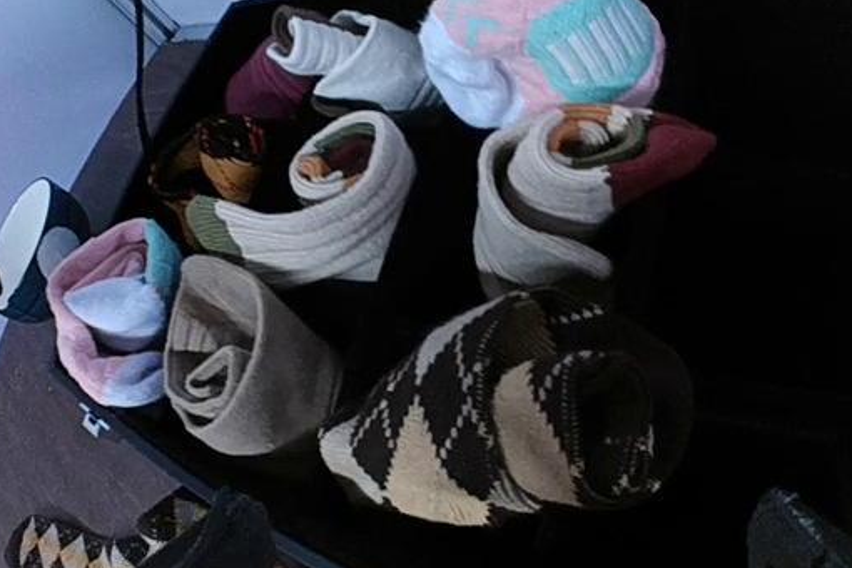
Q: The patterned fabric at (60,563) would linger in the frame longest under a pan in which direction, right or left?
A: left
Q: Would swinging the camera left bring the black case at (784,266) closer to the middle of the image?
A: no
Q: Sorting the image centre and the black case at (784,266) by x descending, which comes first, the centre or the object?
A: the object
